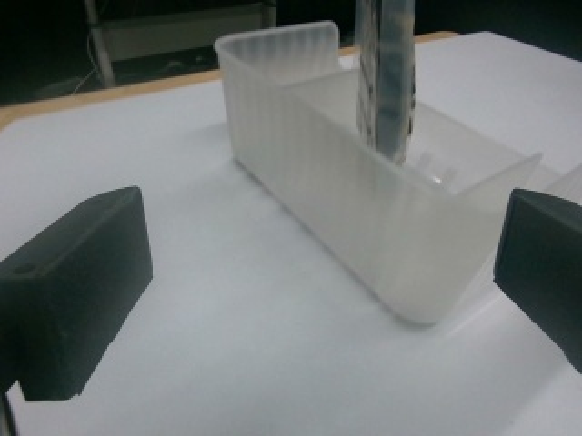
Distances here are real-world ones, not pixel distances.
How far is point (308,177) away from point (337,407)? About 127 mm.
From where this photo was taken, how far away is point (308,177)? About 239 mm.
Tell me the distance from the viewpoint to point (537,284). About 84 mm.
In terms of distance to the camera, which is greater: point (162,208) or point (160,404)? Point (162,208).
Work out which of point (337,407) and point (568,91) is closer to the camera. Point (337,407).
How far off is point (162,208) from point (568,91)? About 518 mm.
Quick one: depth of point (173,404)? About 181 mm.
